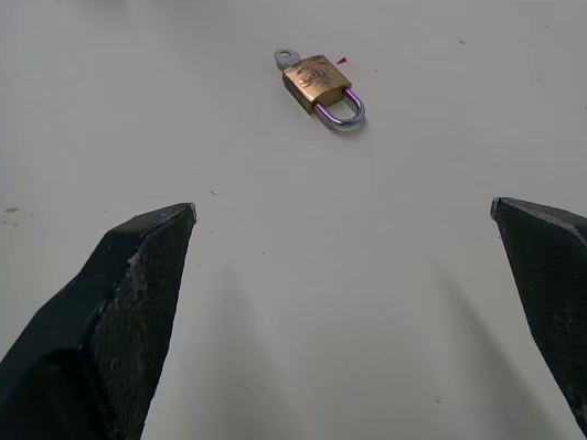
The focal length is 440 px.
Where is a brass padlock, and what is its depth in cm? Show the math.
Position in the image: (315, 82)
Edges: (300, 103), (338, 70)
Size in the image = sqrt((338 - 300)^2 + (103 - 70)^2) = 50 px
Physical size ≈ 2.4 cm
Distance = focal length * physical size / size in the image = 440 * 2.4 / 50 = 21.1 cm
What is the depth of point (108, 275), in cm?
6.5
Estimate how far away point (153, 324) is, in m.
0.076
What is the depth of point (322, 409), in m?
0.129
